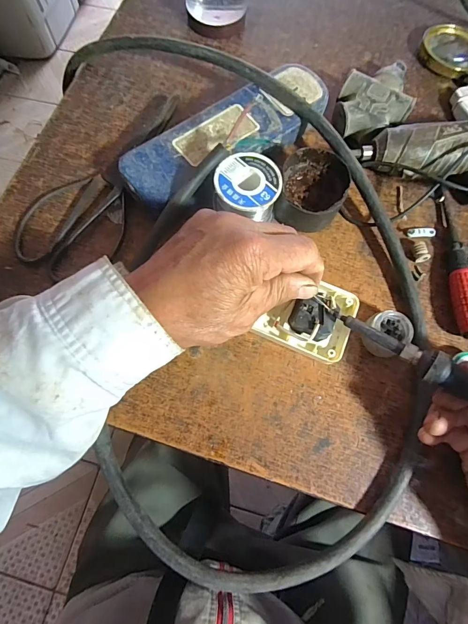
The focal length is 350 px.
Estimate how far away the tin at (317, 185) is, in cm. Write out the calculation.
Endpoints: (311, 147), (311, 233)
True size ≈ 7.4 cm
Size in pixels = 233 − 147 = 86 px
Distance = focal length × true size ÷ size in pixels = 350 × 7.4 ÷ 86 = 30.1 cm
